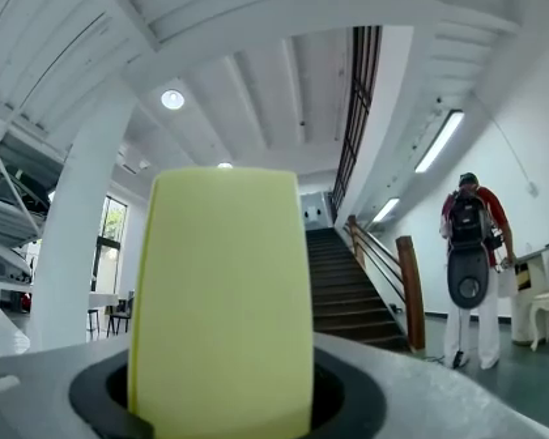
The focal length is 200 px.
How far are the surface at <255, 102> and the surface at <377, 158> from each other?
4.85m

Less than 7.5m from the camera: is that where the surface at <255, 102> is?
Yes

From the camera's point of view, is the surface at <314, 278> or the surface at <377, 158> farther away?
The surface at <314, 278>

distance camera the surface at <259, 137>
7.27m

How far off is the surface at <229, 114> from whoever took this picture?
6.08m

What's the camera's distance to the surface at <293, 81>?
5.21m

